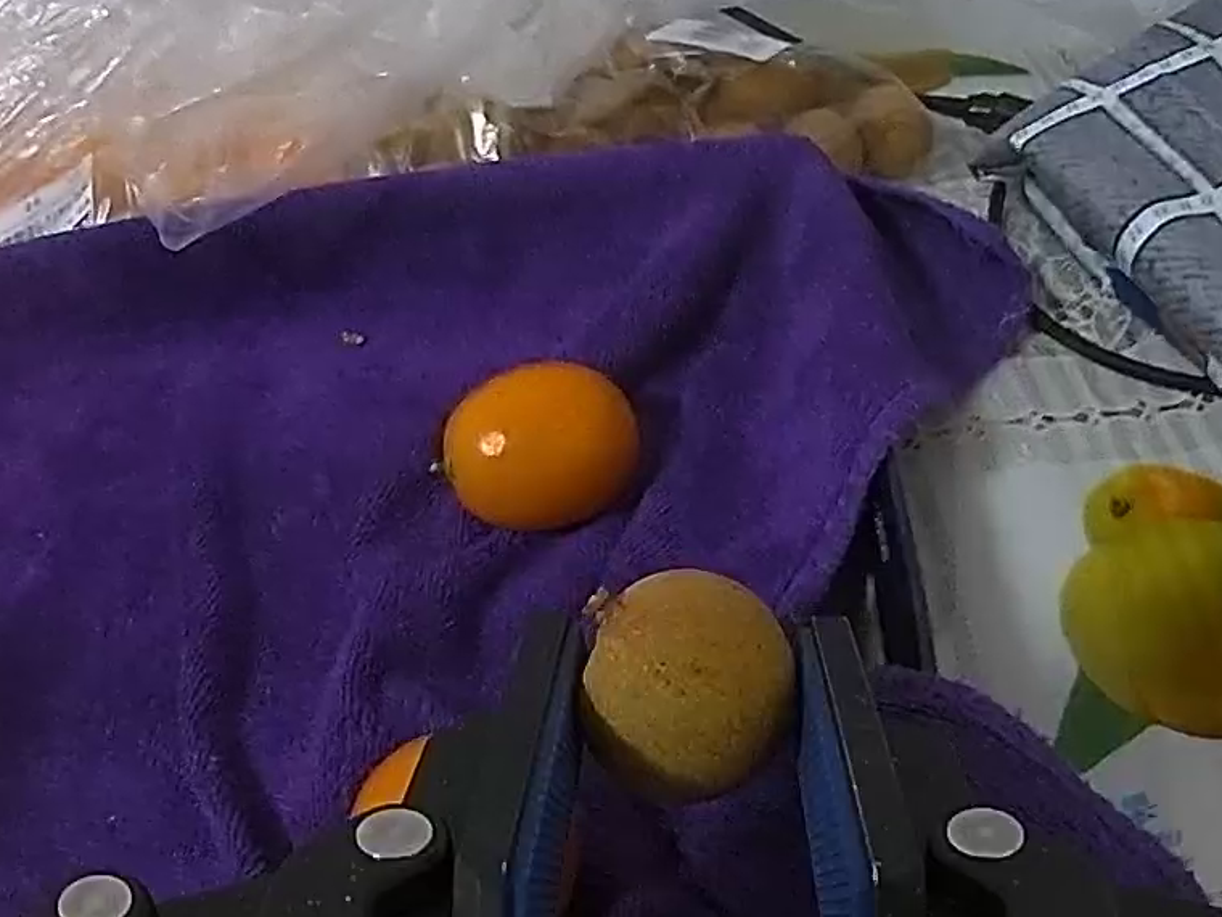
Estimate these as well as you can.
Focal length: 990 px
A list sorted from nearest to farthest from the camera puts the kumquat before the round yellow-brown fruit at (690,708). Is that order correct or wrong?
wrong
Cutting a taut straight cable from the camera to each object, which object, the round yellow-brown fruit at (690,708) or the kumquat, gets the longer cable?
the kumquat
A curtain is lowered over the photo from its top edge. Which of the round yellow-brown fruit at (690,708) or the kumquat gets covered first?
the kumquat
